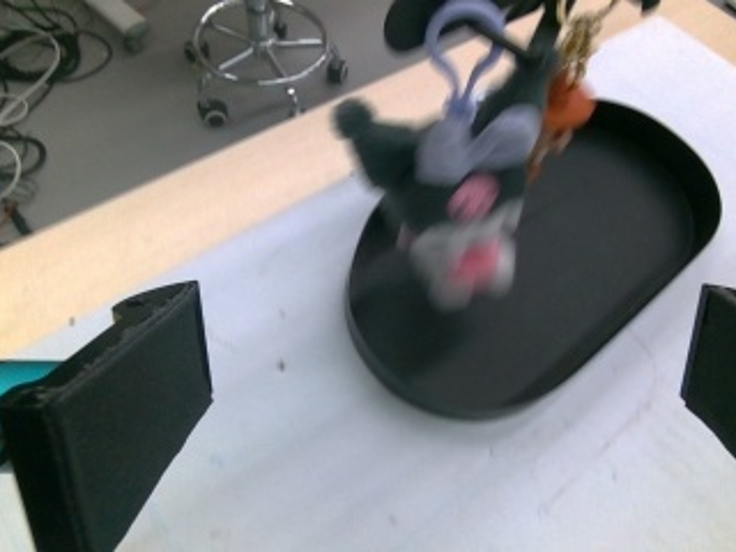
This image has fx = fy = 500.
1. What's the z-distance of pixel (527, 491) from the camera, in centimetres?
Approx. 26.4 centimetres
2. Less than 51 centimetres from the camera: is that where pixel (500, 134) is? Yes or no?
Yes
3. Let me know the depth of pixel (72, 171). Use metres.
Approx. 1.114 metres
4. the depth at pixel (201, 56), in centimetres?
Approx. 117.4 centimetres
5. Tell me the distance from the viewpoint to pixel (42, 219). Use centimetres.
Approx. 105.2 centimetres
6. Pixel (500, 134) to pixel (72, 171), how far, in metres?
Approx. 1.147 metres
